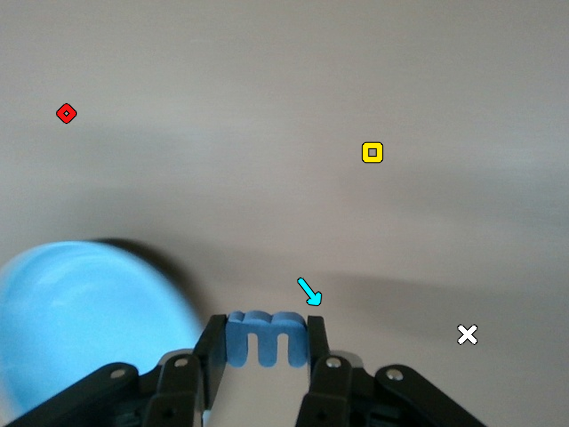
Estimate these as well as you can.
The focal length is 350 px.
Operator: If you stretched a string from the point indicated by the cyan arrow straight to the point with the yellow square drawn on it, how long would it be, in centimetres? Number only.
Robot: 11.3
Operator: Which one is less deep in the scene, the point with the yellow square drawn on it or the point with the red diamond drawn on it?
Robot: point with the yellow square drawn on it
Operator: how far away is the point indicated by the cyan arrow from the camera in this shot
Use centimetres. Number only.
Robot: 25.3
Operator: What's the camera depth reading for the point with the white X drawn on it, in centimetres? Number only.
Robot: 23.5
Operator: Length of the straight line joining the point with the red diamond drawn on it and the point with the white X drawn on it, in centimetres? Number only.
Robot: 34.4
